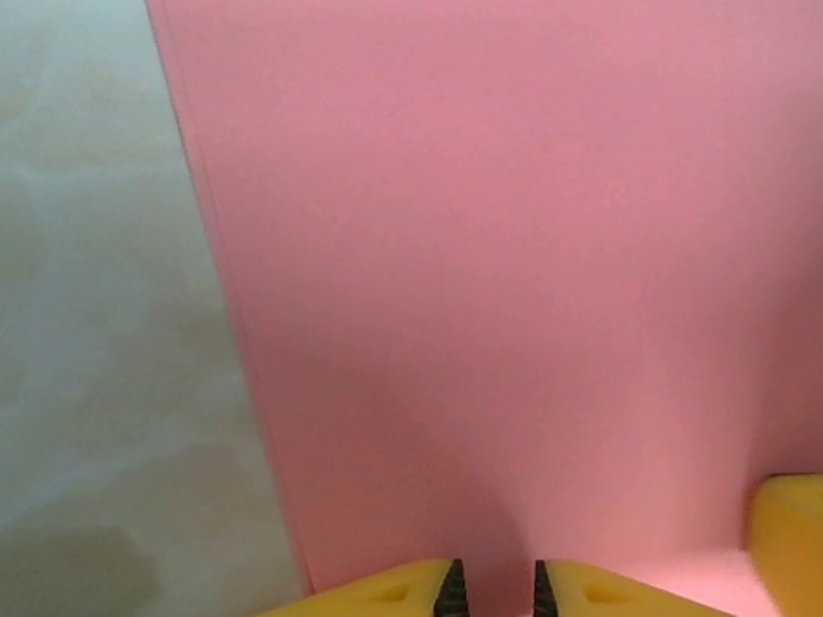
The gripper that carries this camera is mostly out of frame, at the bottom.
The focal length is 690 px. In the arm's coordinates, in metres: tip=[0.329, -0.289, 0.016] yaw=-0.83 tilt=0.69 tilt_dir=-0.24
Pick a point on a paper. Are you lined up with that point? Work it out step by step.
Paper: pixel (519, 232)
Going straight down, the gripper lands at: (485, 584)
Offset right in the image ≈ 0.005 m
Offset up in the image ≈ 0.050 m
Image right, in the arm's axes = (cos(yaw), sin(yaw)) = (cos(-0.83), sin(-0.83)) = (0.675, -0.738)
Image up, in the arm's axes = (-sin(yaw), cos(yaw)) = (0.738, 0.675)
Move = offset right × image right + offset up × image up = 0.005 × (0.675, -0.738) + 0.050 × (0.738, 0.675) = (0.040, 0.030) m
Goal = tip + move = (0.329, -0.289) + (0.040, 0.030) = (0.369, -0.259) m
Distance to move = √(0.040² + 0.030²) = 0.050 m
Lined up (within 0.02 m)? 0.050 ≥ 0.02, so no
